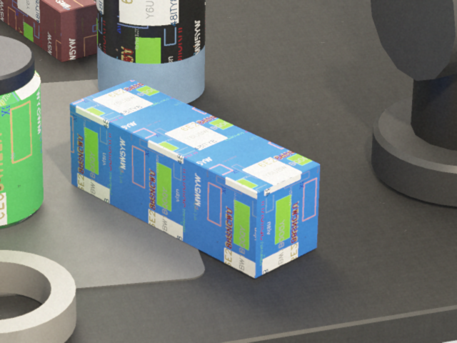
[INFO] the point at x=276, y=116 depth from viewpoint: 1.63 m
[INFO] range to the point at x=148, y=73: 1.62 m
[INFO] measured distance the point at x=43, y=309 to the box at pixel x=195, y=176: 0.16 m
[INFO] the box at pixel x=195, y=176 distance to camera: 1.41 m
